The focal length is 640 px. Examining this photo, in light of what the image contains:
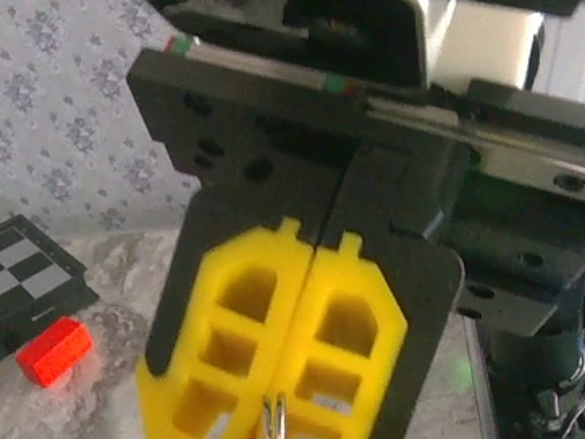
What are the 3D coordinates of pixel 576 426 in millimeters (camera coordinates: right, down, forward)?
(194, 143, 436)

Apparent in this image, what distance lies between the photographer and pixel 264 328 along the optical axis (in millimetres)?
116

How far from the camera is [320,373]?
11.5cm

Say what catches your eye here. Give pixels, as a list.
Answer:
- keyring [273, 428]

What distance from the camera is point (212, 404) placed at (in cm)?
12.0

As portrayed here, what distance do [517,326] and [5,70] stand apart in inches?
28.82

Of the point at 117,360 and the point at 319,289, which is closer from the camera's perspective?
the point at 319,289

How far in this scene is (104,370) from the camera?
56.1cm

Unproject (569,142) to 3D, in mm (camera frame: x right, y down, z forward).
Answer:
(54, -15, 126)

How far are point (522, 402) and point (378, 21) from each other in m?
0.427

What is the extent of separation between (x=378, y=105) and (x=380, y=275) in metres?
0.037

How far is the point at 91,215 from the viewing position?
0.847 metres

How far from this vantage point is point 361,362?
113mm

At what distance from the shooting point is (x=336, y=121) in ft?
0.407

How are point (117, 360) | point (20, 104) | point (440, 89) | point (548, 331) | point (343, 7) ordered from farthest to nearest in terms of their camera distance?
point (20, 104) → point (117, 360) → point (548, 331) → point (440, 89) → point (343, 7)

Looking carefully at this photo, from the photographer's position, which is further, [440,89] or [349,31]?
[440,89]

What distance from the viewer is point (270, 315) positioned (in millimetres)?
116

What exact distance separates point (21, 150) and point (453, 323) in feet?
1.893
